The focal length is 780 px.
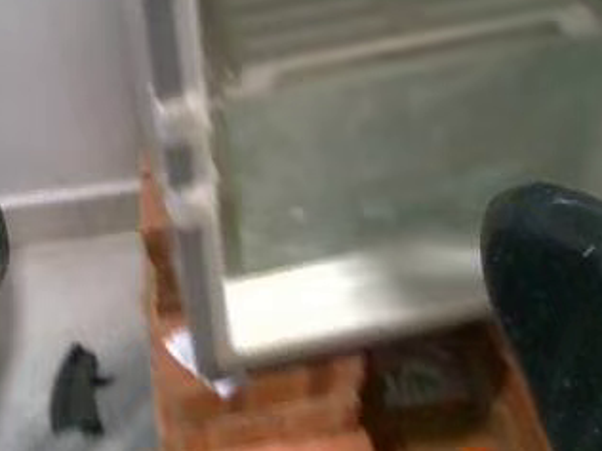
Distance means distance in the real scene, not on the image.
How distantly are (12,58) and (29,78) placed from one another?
3.5 cm

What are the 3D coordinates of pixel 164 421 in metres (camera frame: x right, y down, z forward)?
(-0.136, 0.194, 0.770)

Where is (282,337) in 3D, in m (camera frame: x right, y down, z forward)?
(-0.018, 0.102, 0.716)

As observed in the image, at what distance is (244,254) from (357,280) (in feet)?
0.36

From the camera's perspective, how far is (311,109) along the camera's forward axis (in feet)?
2.08

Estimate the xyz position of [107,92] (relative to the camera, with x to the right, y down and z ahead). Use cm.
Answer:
(-24.8, -17.1, 96.6)

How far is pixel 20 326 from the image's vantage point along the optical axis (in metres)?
1.00

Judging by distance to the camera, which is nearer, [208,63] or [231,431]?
[208,63]

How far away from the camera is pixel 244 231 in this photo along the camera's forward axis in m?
0.72

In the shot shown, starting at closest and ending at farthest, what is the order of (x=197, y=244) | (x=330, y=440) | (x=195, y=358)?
1. (x=197, y=244)
2. (x=195, y=358)
3. (x=330, y=440)

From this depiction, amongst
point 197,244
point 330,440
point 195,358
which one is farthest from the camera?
point 330,440

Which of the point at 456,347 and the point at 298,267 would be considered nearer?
the point at 298,267

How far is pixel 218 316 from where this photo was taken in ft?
2.18

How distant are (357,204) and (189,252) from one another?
20.9cm

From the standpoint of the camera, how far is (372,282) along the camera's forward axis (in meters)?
0.76

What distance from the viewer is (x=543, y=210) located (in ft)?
0.30

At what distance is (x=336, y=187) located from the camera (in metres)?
0.72

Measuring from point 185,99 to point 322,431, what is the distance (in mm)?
465

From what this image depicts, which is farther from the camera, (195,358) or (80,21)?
(80,21)

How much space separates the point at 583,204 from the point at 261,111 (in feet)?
1.77

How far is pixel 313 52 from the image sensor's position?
23.51 inches

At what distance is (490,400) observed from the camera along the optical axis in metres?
0.89

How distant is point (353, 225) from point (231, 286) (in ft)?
0.43
